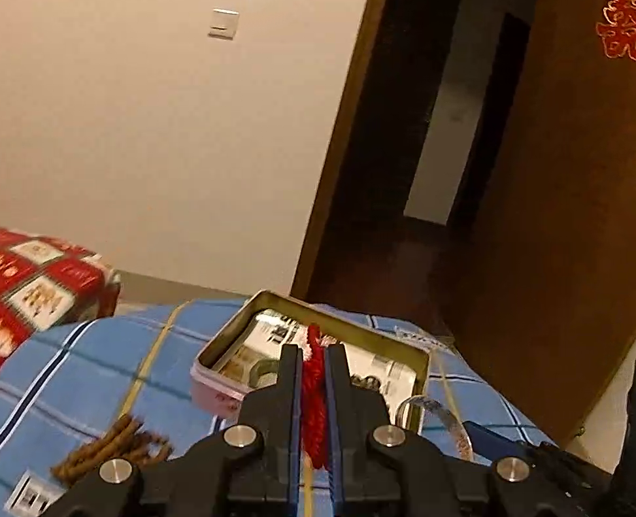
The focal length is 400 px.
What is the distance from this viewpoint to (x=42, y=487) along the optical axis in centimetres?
19.1

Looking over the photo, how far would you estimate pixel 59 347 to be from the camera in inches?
12.10

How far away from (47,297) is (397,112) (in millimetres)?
2866

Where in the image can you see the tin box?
(233, 336)

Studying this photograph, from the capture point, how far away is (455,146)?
120.21 inches

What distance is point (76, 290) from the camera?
44.1 centimetres

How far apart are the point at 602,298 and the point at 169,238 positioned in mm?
1468

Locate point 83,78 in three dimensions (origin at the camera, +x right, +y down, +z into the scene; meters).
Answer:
(-0.780, -0.601, 1.084)

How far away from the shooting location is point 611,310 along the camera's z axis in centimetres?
96.3

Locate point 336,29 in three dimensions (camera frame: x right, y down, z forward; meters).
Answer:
(0.066, -0.751, 1.167)

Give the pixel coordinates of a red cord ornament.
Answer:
[314,401]

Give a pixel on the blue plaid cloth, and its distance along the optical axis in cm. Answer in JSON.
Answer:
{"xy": [95, 391], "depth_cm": 28.8}

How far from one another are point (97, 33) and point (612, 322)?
1.852 meters

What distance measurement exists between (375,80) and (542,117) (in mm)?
1631

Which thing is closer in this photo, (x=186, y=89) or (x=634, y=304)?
(x=634, y=304)

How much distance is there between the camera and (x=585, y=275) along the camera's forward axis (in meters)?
1.089

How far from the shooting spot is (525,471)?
64 mm

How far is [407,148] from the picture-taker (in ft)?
9.829

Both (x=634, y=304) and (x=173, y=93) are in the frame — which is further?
(x=173, y=93)

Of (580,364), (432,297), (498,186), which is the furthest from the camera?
(432,297)
